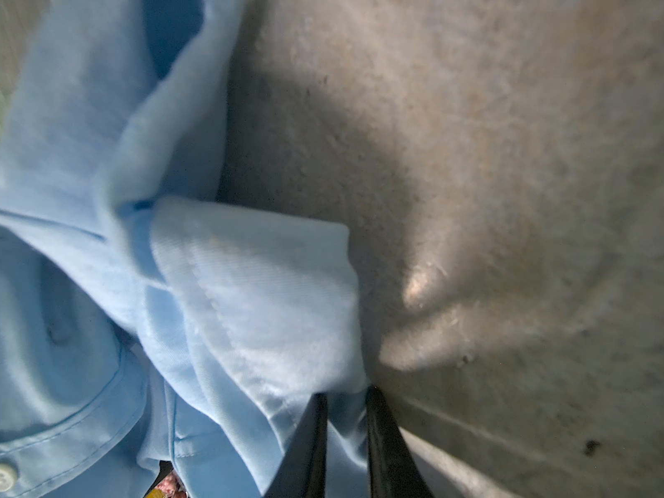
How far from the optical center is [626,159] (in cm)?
3.8

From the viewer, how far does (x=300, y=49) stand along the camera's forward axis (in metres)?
0.061

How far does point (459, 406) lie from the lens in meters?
0.074

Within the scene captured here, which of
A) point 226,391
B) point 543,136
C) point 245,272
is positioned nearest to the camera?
point 543,136

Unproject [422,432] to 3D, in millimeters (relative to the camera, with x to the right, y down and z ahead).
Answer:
(28, 53, 86)

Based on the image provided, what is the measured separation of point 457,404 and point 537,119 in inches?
2.59

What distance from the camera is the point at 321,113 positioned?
0.209 feet

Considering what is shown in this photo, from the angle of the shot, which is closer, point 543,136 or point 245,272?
point 543,136

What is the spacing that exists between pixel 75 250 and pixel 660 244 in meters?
0.122

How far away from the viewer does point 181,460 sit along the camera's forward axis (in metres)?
0.148

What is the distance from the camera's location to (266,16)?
0.202 feet

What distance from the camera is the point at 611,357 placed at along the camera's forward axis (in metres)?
0.048

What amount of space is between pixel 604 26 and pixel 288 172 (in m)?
0.063

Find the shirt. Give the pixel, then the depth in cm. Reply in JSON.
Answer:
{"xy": [246, 302], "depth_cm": 7.0}

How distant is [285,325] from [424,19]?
2.70 inches

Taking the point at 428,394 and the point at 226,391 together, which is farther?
the point at 226,391

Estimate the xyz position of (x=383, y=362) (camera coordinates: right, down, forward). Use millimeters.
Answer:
(16, 32, 85)

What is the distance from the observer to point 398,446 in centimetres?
6.5
